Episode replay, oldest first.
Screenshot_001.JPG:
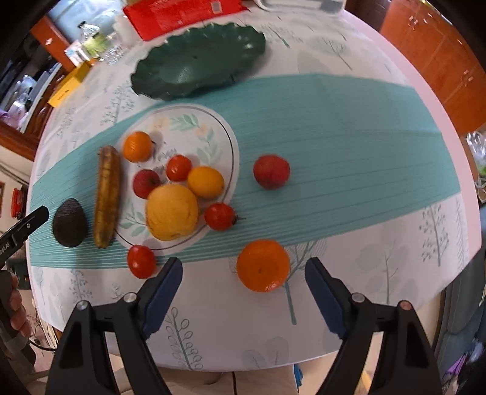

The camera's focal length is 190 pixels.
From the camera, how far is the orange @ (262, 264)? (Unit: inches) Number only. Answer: 5.6
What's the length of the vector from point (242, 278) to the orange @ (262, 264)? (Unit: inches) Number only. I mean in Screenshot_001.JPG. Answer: 0.9
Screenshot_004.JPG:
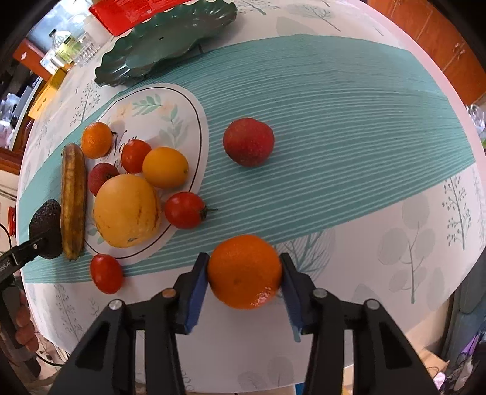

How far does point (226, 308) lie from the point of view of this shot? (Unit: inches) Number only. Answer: 5.0
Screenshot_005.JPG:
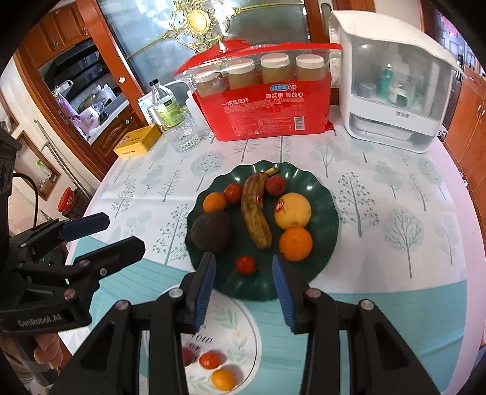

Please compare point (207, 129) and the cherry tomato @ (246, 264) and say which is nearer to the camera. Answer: cherry tomato @ (246, 264)
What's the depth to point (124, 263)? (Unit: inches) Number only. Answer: 4.0
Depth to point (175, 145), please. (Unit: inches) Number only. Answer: 18.3
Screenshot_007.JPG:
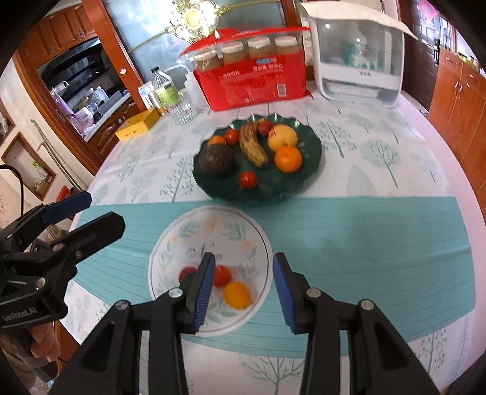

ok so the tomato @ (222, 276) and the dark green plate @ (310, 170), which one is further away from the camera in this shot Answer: dark green plate
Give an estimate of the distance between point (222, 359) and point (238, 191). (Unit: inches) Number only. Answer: 10.0
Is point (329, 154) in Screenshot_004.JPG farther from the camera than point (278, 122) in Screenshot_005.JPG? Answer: No.
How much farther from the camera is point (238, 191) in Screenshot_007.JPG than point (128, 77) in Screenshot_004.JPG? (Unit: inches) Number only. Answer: 6.2
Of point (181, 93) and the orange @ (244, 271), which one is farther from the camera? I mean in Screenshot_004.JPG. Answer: point (181, 93)
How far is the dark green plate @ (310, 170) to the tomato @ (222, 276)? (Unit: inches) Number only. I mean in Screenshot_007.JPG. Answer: 8.0
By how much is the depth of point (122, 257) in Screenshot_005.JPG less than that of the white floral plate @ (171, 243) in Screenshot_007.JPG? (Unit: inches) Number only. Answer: 7.5
